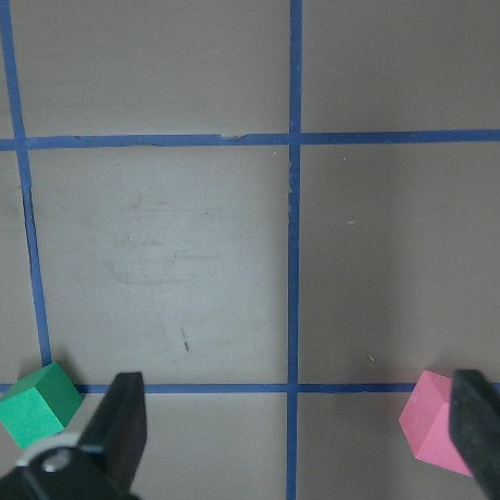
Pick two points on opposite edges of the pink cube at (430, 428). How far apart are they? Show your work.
Physical size ≈ 8.0 cm
Endpoints: (420, 377), (439, 466)
Size in pixels = sqrt((439 - 420)^2 + (466 - 377)^2) = 91 px
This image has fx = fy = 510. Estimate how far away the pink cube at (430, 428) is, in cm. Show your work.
Distance = focal length * physical size / size in pixels = 510 * 8.0 / 91 = 44.8 cm
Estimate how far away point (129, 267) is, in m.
0.47
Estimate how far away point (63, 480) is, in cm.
9.3
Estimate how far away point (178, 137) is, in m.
0.44
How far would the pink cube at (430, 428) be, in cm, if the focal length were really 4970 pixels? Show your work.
Distance = focal length * physical size / size in pixels = 4970 * 8.0 / 91 = 436.9 cm
